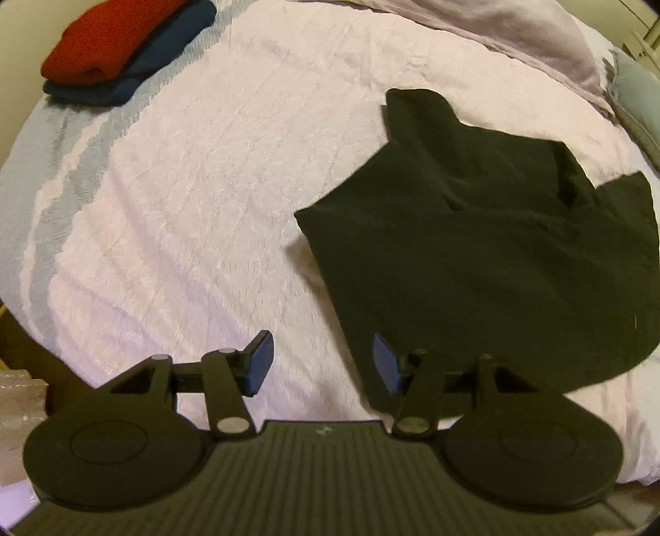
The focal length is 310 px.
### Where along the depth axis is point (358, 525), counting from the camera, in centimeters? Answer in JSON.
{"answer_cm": 3.6}

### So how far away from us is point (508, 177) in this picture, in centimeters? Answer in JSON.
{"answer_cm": 33.8}

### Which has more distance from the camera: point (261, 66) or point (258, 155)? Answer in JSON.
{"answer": "point (261, 66)"}

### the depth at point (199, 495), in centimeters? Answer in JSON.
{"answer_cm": 3.9}

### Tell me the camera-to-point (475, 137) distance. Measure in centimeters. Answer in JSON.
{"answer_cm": 36.1}

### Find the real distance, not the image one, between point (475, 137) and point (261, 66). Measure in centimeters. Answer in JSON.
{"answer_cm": 31.5}

